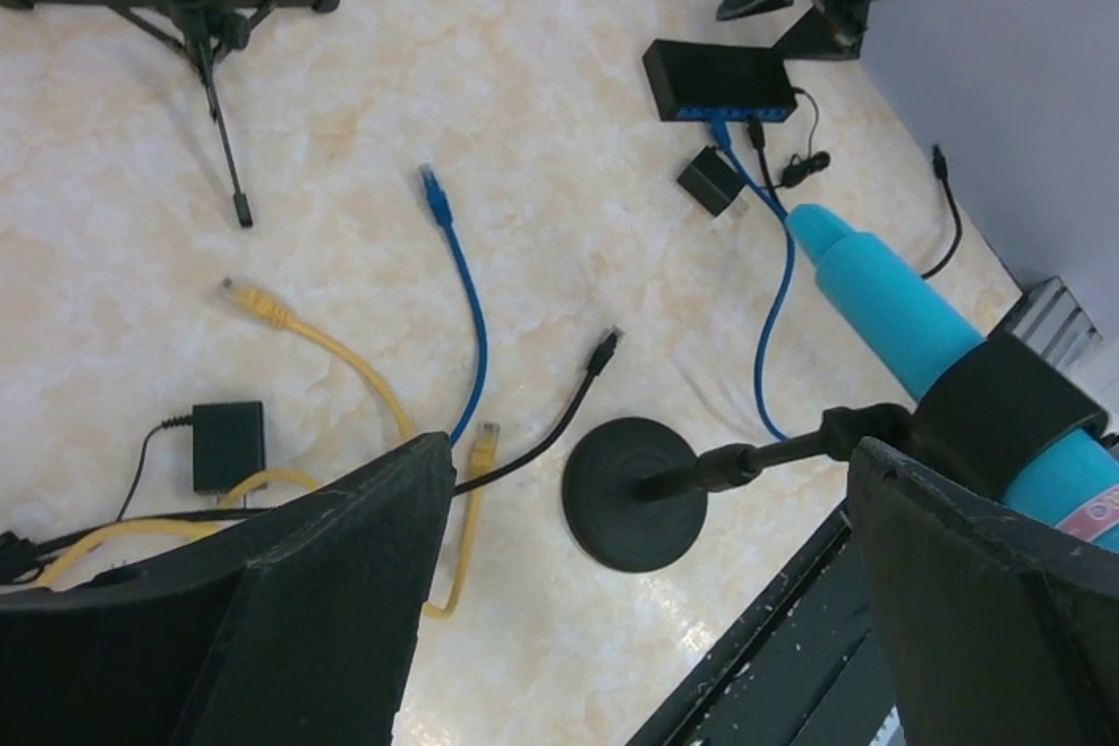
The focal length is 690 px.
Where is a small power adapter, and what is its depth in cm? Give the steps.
Pixel: (229, 422)
Endpoints: (227, 404), (229, 489)
Apparent size = √((229 − 227)² + (489 − 404)²) = 85 px
True size ≈ 4.7 cm
Distance = focal length × true size ÷ apparent size = 690 × 4.7 ÷ 85 = 38.2 cm
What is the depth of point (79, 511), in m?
0.359
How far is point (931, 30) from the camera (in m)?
0.729
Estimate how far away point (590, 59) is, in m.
0.592
